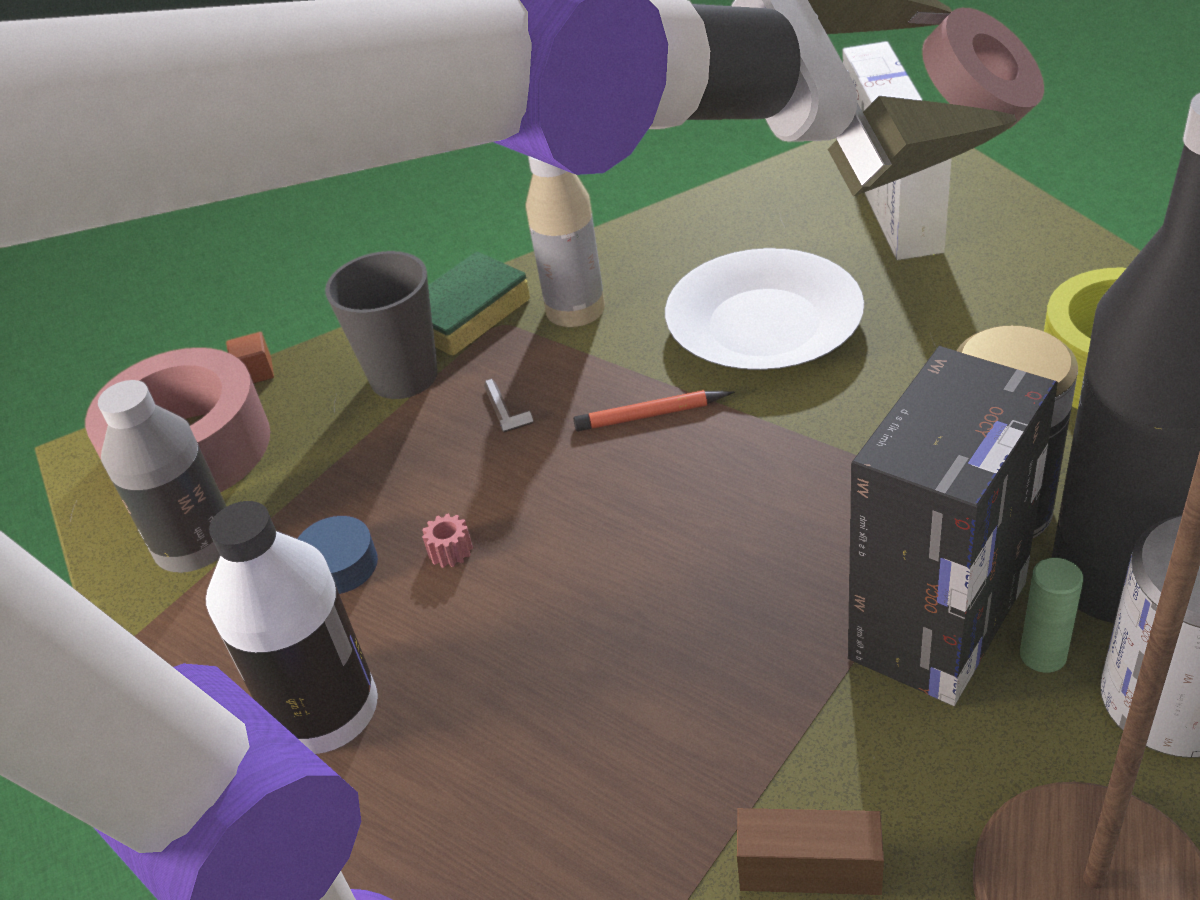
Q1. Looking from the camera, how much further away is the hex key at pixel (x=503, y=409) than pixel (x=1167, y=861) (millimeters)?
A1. 304 millimeters

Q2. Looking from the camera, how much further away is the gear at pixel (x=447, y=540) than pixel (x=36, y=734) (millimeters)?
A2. 432 millimeters

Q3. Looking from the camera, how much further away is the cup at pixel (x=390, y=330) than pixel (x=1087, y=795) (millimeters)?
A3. 258 millimeters

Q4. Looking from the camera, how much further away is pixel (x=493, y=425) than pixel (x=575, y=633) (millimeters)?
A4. 146 millimeters

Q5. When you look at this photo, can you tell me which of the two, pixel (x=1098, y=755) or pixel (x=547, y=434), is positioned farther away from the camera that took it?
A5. Pixel (x=547, y=434)

